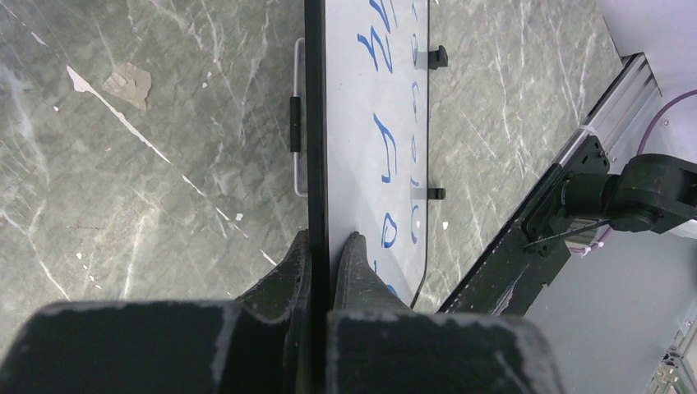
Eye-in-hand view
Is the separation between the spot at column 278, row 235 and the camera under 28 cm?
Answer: no
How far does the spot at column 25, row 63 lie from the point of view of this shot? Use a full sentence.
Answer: From the viewpoint of this photo, the spot at column 25, row 63 is 26 cm away.
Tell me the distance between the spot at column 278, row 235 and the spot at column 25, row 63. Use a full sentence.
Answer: Between the spot at column 278, row 235 and the spot at column 25, row 63, the distance is 23 cm.
